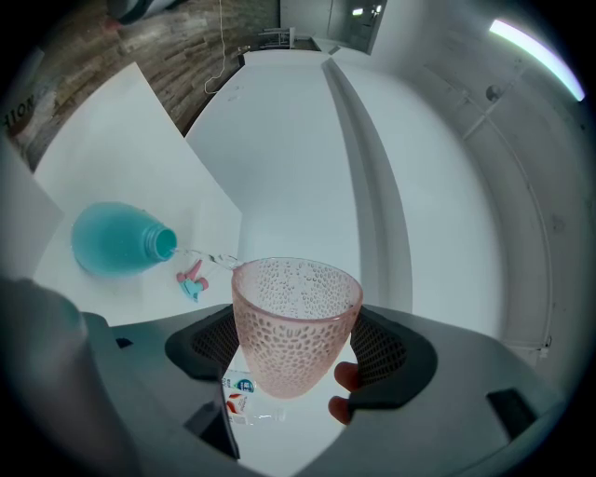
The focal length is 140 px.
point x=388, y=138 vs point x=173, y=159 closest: point x=173, y=159
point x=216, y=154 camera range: 775 millimeters
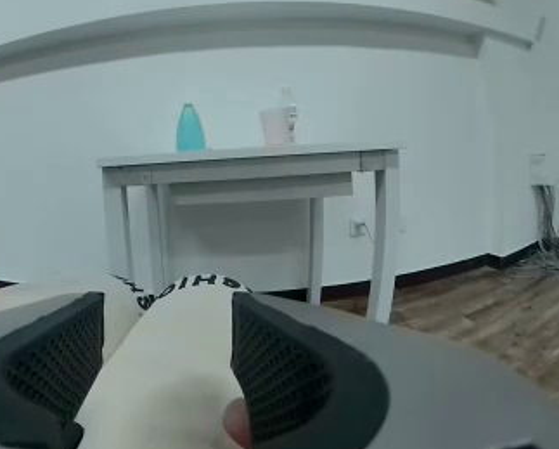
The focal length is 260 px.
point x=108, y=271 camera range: 1147 millimeters
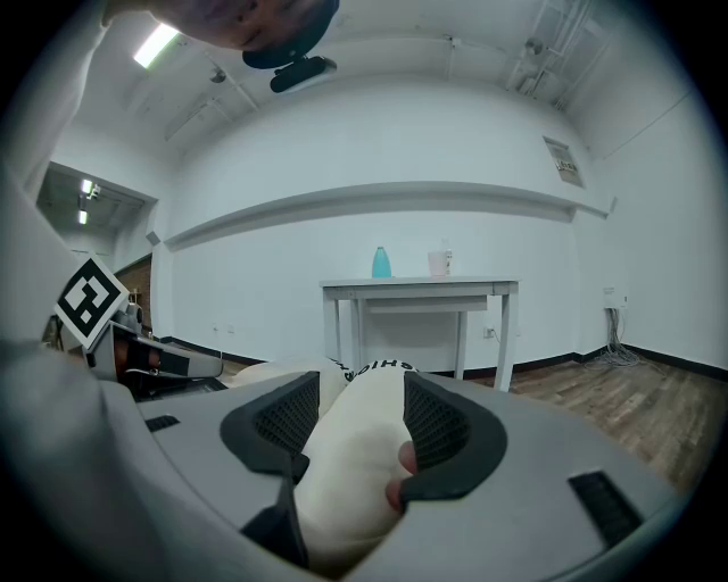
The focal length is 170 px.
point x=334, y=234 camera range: 1299 millimeters
